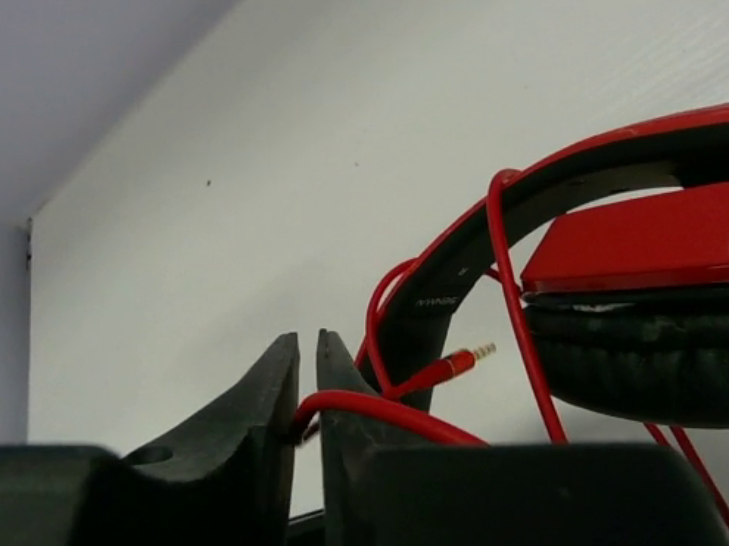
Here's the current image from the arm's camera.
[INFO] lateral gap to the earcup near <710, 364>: 6.6 cm right
